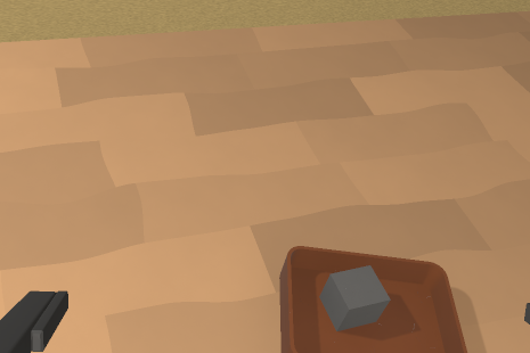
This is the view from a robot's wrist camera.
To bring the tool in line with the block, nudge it right.
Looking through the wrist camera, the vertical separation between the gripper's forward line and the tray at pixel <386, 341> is 13.2 centimeters down.
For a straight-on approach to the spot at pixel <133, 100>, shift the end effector 8.9 centimeters left and 3.1 centimeters up.
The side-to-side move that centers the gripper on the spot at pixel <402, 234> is 14.6 centimeters right.
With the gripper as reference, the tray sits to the right.
